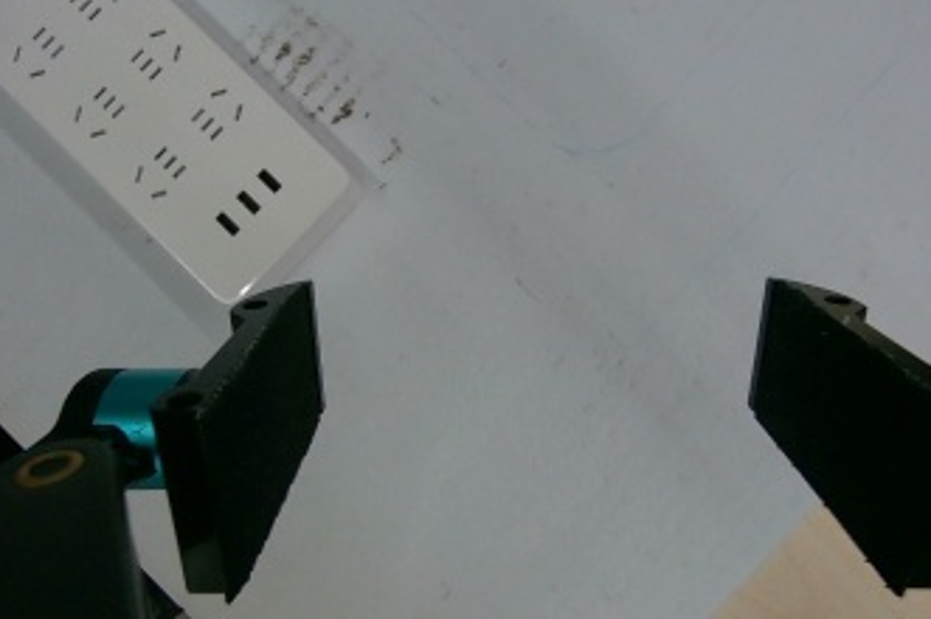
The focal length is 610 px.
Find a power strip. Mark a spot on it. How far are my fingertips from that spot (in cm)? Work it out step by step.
Where the fingertips would meet: pixel (520, 316), depth ≈ 11.2 cm
Power strip: pixel (88, 46), depth ≈ 28.8 cm
Forward = object depth - fingertip depth = 28.8 - 11.2 = 17.6 cm
Right of the fingertips ≈ -19.1 cm
Down from the fingertips ≈ -11.8 cm
Distance = √(forward² + right² + down²) = √(17.6² + (-19.1)² + (-11.8)²) = 28.5 cm
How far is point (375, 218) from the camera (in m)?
0.310
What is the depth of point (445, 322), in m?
0.307
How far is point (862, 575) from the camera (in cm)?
29.8
